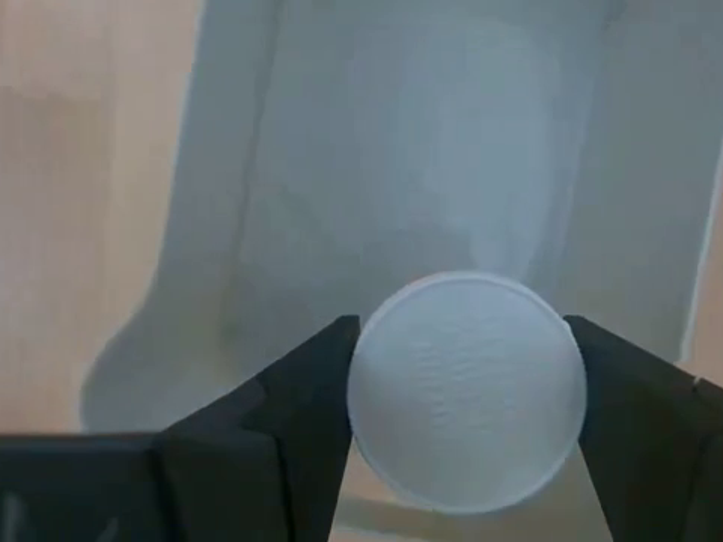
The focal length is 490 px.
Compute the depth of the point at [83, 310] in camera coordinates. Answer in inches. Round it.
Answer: 8in or so.
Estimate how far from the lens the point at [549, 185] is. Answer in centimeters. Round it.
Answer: 17cm.
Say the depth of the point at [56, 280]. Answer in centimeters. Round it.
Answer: I'd estimate 19cm.
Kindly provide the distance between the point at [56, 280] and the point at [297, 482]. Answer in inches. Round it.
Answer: Somewhere around 6in.
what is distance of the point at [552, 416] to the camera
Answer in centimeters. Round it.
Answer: The depth is 8cm.
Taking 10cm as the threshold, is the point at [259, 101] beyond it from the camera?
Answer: yes
